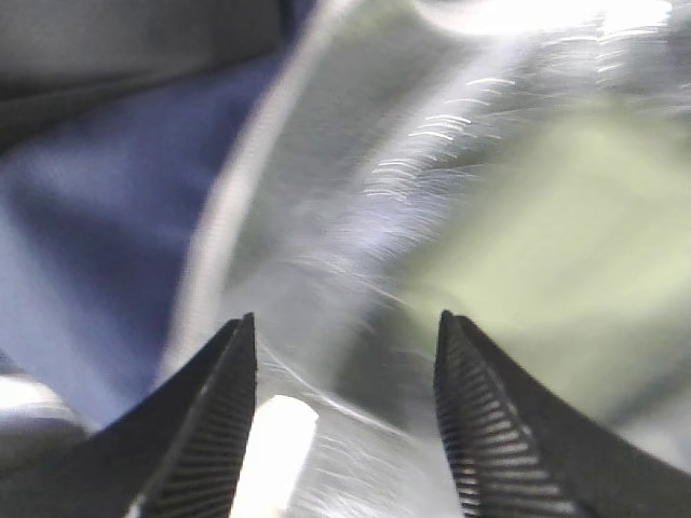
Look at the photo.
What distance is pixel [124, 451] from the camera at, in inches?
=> 2.7in
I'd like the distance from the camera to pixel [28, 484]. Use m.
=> 0.062m
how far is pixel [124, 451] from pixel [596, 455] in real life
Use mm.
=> 61mm
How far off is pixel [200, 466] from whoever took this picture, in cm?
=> 8.0cm
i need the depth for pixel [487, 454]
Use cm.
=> 8.6cm
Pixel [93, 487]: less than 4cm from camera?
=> no
